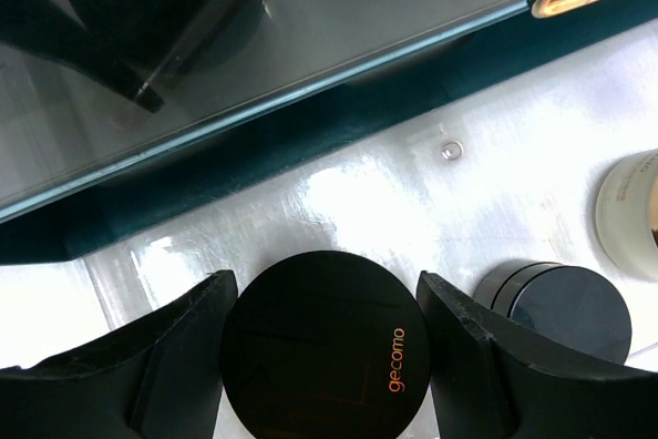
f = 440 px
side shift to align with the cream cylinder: 5 in to the right
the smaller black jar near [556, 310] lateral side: right
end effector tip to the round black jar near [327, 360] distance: 2 in
